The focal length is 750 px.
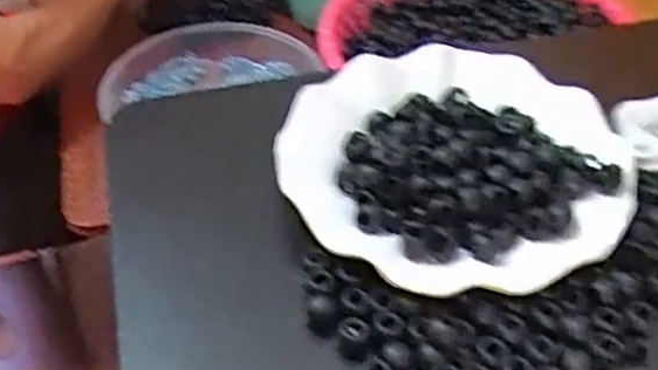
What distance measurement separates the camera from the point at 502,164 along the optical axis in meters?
0.40

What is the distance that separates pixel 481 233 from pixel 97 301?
3.268 ft

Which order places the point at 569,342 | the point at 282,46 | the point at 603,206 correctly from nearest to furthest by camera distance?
the point at 569,342 < the point at 603,206 < the point at 282,46

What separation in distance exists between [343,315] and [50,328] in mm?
999

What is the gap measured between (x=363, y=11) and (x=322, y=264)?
54.5cm

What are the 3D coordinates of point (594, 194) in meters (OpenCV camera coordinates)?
(0.137, 0.005, 0.393)

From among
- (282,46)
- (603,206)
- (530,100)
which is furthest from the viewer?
(282,46)

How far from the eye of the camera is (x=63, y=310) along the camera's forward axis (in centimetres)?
123.2

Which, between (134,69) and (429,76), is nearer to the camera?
(429,76)

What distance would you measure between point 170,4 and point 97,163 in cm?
35.7

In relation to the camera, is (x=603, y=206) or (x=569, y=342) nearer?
(x=569, y=342)

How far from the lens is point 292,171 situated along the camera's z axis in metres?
0.41

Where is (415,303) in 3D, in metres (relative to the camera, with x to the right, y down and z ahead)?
(0.040, 0.055, 0.347)

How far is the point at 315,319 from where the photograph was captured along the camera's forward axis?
0.36 m

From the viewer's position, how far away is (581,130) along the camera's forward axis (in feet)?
1.41

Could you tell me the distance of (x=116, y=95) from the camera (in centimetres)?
83.7

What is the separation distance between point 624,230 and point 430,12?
51.4 centimetres

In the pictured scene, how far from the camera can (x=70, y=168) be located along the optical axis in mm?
766

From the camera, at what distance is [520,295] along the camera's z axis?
13.68 inches

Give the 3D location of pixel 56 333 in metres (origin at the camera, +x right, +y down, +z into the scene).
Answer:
(-0.446, 0.243, 1.221)

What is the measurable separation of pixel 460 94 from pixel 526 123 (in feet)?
0.14

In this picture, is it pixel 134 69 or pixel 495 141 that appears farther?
pixel 134 69

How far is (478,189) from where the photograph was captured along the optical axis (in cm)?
38.1
